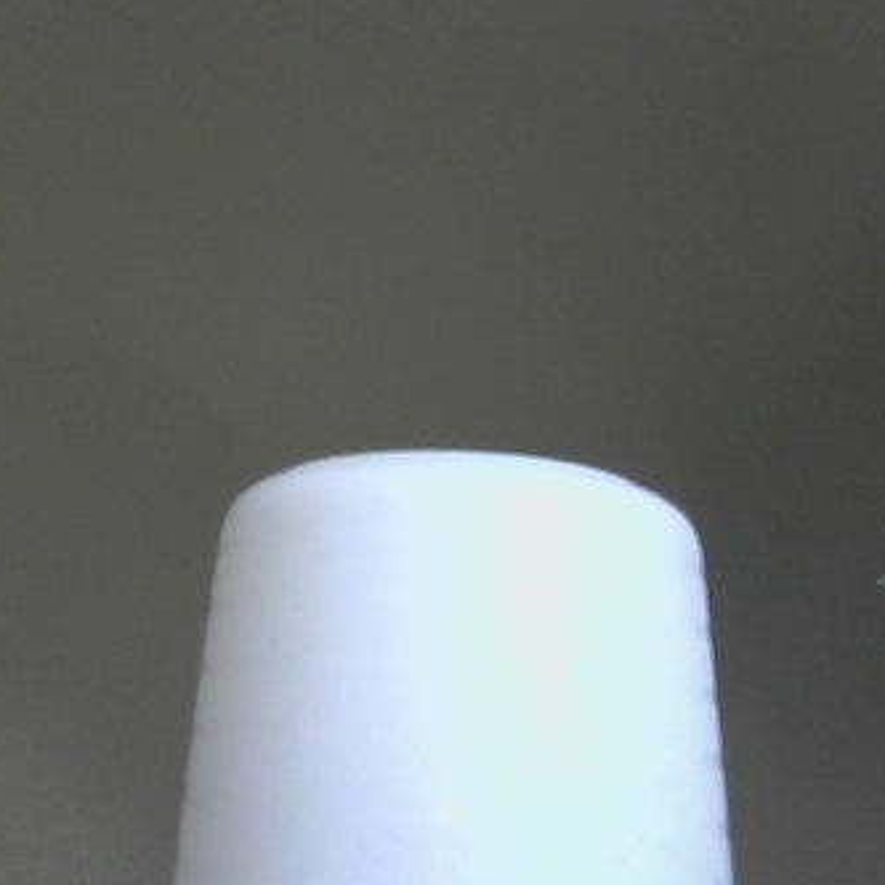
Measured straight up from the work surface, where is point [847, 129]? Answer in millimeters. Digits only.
0

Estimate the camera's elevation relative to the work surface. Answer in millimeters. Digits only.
209

